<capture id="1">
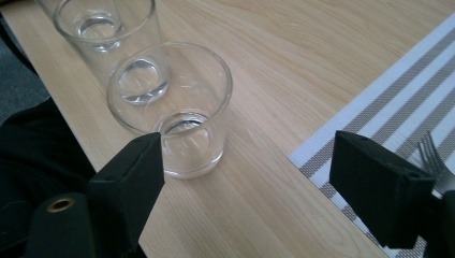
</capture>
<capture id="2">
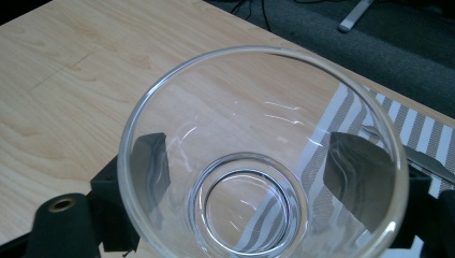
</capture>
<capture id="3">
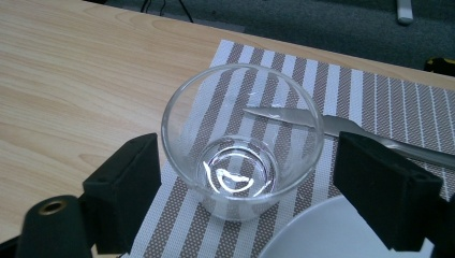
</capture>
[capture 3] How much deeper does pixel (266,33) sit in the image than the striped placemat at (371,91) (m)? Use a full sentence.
The extra depth of pixel (266,33) over the striped placemat at (371,91) is 1.039 m.
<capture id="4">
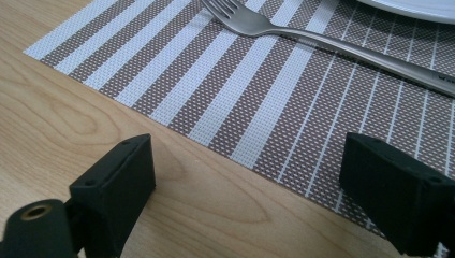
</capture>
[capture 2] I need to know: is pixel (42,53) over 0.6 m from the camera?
No.
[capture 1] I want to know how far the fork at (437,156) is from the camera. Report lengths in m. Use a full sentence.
Measured from the camera, the fork at (437,156) is 0.197 m away.
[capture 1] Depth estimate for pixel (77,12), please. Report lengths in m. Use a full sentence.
The picture puts pixel (77,12) at a depth of 0.245 m.
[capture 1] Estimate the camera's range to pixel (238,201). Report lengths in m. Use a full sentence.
Relative to the camera, pixel (238,201) sits at a depth of 0.189 m.
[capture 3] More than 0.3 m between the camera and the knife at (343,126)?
No.
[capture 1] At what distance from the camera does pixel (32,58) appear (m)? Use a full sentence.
The camera sees pixel (32,58) at a depth of 0.262 m.
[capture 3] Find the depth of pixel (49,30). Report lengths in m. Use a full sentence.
As far as I can tell, pixel (49,30) is 0.265 m from the camera.
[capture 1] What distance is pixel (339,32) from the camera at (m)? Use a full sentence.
The z-distance from the camera to pixel (339,32) is 0.293 m.
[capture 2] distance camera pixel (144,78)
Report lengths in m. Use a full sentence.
Pixel (144,78) is at a depth of 0.333 m.
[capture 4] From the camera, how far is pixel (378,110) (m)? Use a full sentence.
Pixel (378,110) has a depth from the camera of 0.119 m.
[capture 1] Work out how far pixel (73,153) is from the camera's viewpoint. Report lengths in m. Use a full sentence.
As far as I can tell, pixel (73,153) is 0.264 m from the camera.
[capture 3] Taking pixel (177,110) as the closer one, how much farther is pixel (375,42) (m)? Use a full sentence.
From the viewpoint, pixel (375,42) is farther than pixel (177,110) by approximately 1.108 m.
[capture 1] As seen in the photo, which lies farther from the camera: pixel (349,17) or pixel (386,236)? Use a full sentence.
When pixel (349,17) and pixel (386,236) are compared by camera distance, the farther is pixel (349,17).
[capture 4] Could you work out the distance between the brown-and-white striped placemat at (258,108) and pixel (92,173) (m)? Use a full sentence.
The brown-and-white striped placemat at (258,108) and pixel (92,173) sit about 0.081 m from each other.
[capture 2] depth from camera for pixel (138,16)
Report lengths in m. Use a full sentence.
The depth of pixel (138,16) is 0.401 m.
